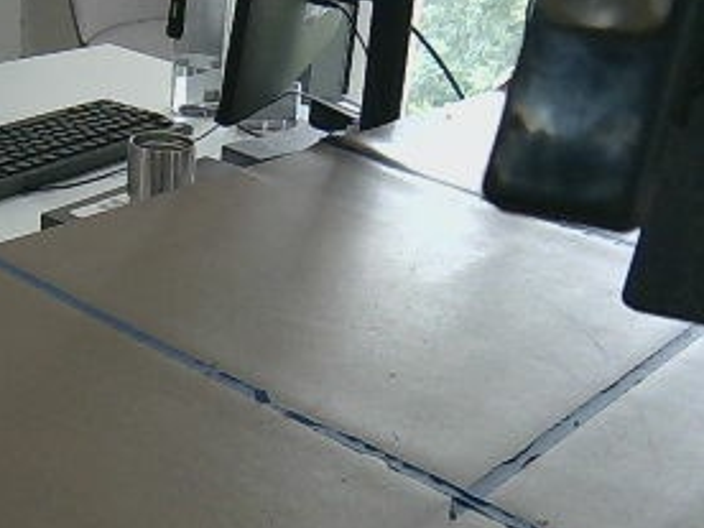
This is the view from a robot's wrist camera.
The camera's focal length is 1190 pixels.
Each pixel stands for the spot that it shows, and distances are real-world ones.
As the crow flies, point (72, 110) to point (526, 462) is 89.3 centimeters.
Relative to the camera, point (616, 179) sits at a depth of 23.5 centimeters.
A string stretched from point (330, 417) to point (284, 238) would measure 26.2 centimeters.
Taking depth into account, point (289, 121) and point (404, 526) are 79.7 centimeters apart.
